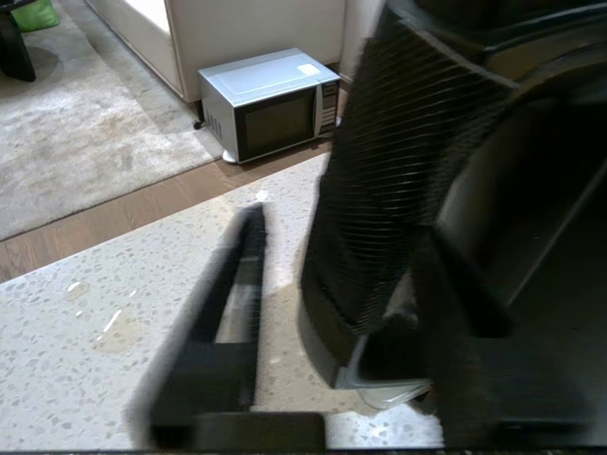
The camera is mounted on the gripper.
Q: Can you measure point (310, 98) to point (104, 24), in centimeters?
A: 192.5 centimeters.
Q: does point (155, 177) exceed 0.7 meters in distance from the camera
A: Yes.
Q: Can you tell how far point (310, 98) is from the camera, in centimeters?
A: 165.5 centimeters.
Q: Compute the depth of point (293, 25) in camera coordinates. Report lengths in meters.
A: 1.858 meters.
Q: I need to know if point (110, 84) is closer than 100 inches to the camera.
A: Yes.
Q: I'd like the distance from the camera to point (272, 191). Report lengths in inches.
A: 12.2 inches.
